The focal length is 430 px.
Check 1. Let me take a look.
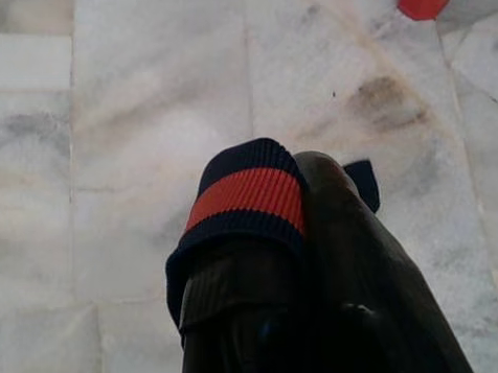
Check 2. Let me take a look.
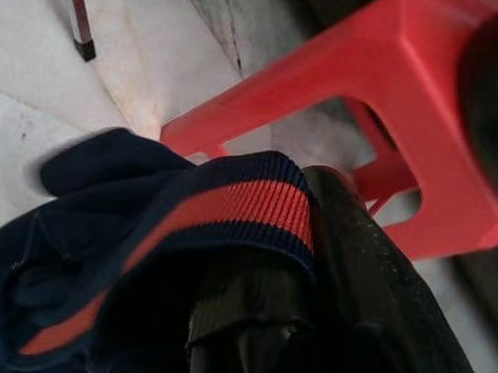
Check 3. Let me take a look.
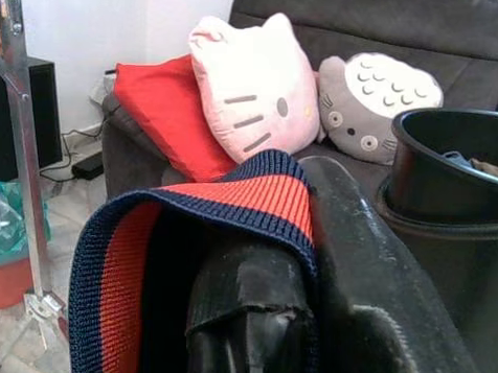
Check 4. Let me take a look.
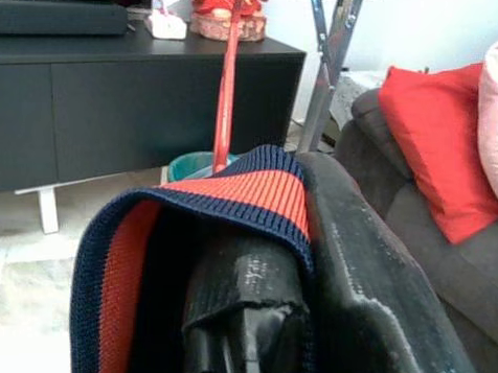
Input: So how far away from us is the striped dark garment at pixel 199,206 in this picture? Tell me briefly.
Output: Looks like 6.1 centimetres.
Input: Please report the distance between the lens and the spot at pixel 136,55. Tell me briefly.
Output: That's 100.4 centimetres.
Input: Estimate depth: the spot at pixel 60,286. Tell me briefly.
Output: It's roughly 105.0 centimetres from the lens.
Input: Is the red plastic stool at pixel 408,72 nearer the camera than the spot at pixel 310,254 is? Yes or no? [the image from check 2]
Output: No.
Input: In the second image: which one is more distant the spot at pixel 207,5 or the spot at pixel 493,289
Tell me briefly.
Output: The more distant is the spot at pixel 493,289.
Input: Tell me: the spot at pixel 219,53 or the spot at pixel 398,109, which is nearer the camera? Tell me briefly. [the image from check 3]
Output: The spot at pixel 219,53 is closer.
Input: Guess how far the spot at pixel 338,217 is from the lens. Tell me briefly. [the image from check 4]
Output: I'd say 6.5 centimetres.
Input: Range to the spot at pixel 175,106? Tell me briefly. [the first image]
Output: About 72.1 centimetres.
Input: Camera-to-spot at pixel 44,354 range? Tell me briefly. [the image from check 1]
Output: It's about 65.4 centimetres away.
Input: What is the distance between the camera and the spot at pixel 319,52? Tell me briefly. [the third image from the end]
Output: About 45.1 centimetres.
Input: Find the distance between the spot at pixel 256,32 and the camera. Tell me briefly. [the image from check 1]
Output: The spot at pixel 256,32 sits about 73.5 centimetres away.
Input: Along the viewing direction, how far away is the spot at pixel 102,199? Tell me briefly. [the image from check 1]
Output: 69.9 centimetres from the camera.
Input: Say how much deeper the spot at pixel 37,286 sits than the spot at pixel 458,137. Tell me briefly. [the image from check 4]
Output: Roughly 15.6 centimetres farther from the camera.
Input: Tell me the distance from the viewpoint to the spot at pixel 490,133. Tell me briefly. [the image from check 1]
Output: 67.2 centimetres.
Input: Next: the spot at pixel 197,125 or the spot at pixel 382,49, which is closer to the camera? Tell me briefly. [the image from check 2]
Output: It looks like the spot at pixel 382,49 is nearer.
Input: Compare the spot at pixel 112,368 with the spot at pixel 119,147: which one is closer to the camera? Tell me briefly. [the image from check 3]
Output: Should be the spot at pixel 112,368.
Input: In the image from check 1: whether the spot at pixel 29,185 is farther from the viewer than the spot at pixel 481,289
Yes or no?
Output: Yes.
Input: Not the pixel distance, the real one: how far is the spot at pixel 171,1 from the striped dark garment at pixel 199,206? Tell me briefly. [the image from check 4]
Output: Approximately 125.8 centimetres.
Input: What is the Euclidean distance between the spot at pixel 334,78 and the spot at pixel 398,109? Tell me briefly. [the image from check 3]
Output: Approximately 18.1 centimetres.
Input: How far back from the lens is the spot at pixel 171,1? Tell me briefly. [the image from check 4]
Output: 118.4 centimetres from the camera.
